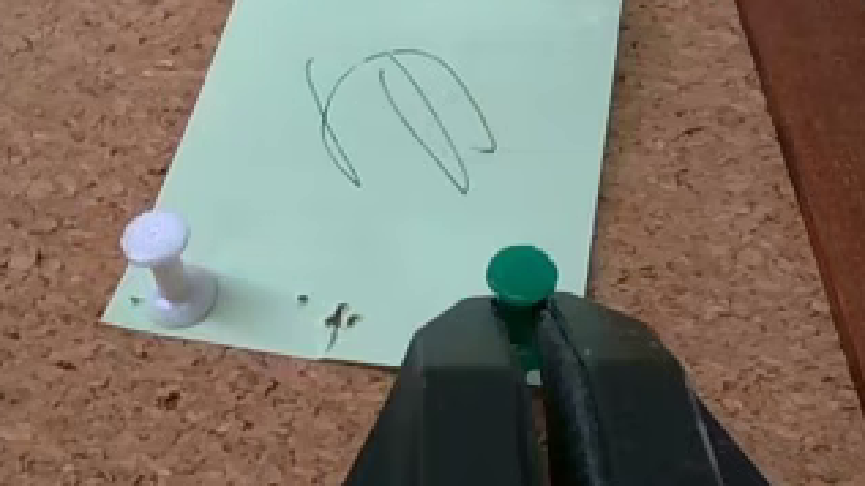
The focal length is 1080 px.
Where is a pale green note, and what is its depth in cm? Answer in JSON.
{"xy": [402, 105], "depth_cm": 13.9}
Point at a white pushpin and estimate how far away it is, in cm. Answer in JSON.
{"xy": [154, 241], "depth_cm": 10.8}
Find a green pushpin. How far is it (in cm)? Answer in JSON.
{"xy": [522, 274], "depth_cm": 10.2}
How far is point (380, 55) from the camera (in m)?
0.15
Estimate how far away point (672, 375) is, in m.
0.08
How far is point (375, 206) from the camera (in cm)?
12.7
